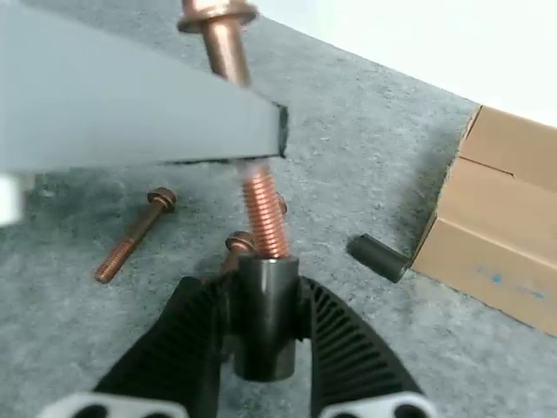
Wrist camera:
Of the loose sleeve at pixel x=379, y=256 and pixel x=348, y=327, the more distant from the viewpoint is the loose sleeve at pixel x=379, y=256.
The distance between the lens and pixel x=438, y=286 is 251 mm.
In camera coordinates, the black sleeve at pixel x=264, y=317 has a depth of 118 mm.
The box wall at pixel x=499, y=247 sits 214 mm from the camera.
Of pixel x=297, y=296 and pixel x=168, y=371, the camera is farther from pixel x=297, y=296.
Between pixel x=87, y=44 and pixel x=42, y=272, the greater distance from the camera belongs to pixel x=42, y=272.
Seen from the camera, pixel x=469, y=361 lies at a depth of 216 mm.
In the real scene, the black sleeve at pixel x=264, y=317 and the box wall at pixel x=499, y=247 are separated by 156 mm, point to point.
